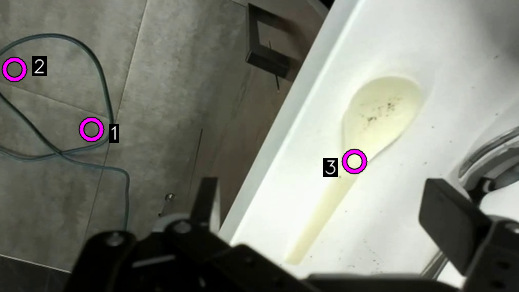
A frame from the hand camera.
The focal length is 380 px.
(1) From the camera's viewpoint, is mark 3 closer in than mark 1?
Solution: Yes.
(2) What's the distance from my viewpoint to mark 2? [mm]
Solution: About 1047 mm from the camera.
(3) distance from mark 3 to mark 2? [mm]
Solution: I'd say 1134 mm.
